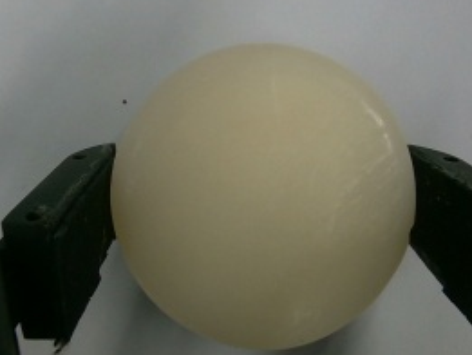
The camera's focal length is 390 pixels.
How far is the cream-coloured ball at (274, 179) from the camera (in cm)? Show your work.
Physical size ≈ 6.0 cm
Edge pixels: (177, 319), (350, 72)
Apparent size = √((350 − 177)² + (319 − 72)²) = 302 px
Distance = focal length × physical size ÷ apparent size = 390 × 6.0 ÷ 302 = 7.7 cm
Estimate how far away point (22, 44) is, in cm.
11.8
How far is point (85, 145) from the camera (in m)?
0.116
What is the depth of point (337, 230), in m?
0.073
